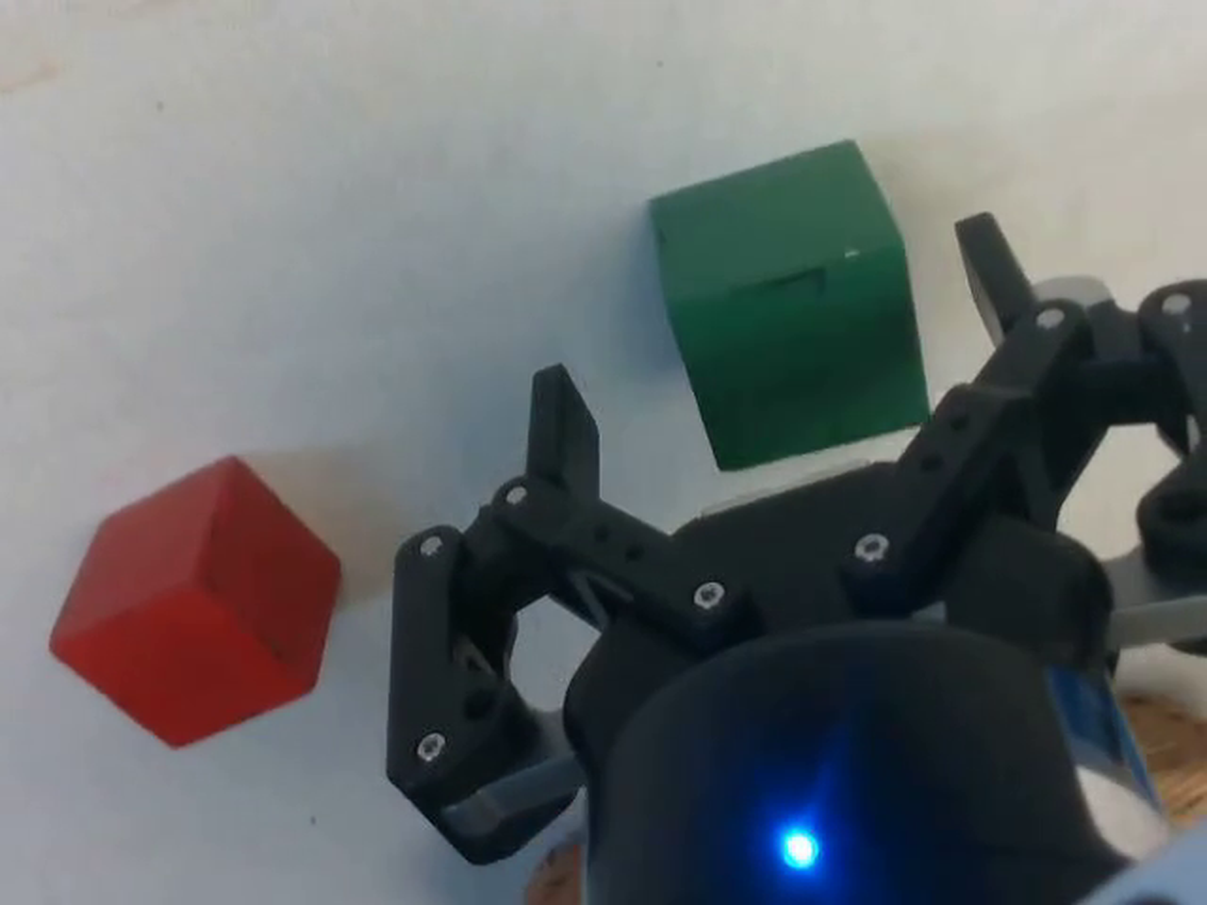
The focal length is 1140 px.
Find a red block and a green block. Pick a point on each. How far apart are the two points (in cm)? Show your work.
Red block: pixel (195, 617), depth ≈ 28.4 cm
Green block: pixel (781, 255), depth ≈ 23.8 cm
Difference across the image ≈ 16.0 cm
Depth difference = 28.4 - 23.8 = 4.6 cm
Total distance = √(difference across the image² + depth difference²) = √(16.0² + 4.6²) = 16.6 cm
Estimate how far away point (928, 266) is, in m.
0.290
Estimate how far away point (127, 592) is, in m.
0.289
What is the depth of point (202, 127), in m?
0.261
